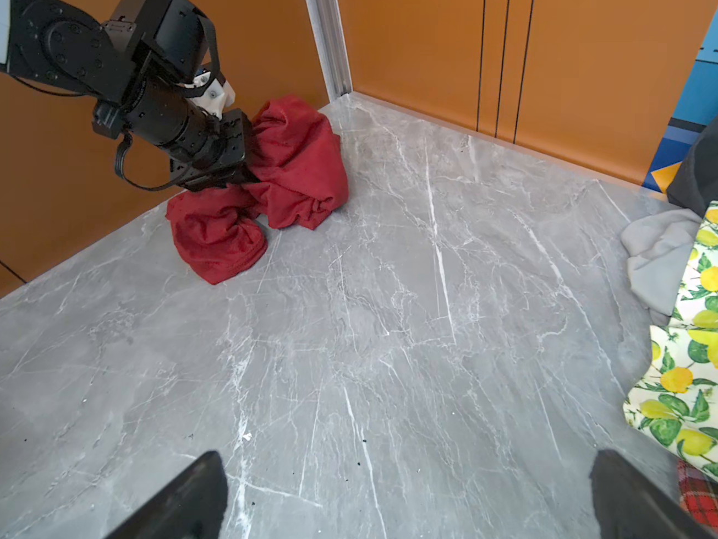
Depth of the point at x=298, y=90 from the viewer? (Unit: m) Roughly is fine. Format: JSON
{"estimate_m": 0.77}
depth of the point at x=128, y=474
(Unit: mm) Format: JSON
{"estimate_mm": 353}
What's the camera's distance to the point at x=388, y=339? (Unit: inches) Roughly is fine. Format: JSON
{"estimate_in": 15}
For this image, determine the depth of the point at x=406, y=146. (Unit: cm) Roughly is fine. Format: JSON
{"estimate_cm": 60}
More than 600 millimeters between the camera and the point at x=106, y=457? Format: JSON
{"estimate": false}
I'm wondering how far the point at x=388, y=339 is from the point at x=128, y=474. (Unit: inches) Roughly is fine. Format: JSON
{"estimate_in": 10}
